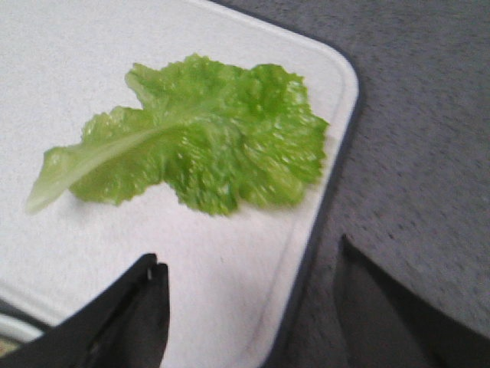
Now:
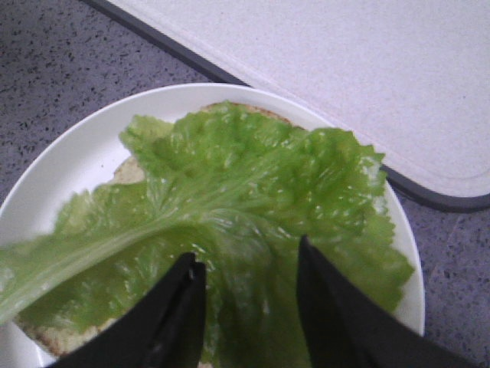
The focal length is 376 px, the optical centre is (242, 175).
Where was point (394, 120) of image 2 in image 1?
hidden
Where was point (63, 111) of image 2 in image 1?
out of view
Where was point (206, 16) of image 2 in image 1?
out of view
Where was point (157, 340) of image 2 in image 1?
on the gripper
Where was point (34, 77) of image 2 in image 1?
out of view
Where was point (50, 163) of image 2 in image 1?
out of view
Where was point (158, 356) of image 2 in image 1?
on the gripper
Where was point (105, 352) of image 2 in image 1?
on the gripper
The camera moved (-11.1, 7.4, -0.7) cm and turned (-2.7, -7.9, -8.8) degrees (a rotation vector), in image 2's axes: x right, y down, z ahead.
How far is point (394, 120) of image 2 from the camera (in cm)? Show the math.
In image 1: hidden, so can't triangulate
Depth by eye ≈ 21.0 cm
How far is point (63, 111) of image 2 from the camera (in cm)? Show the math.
In image 1: out of view, so can't triangulate
Depth by eye ≈ 21.4 cm
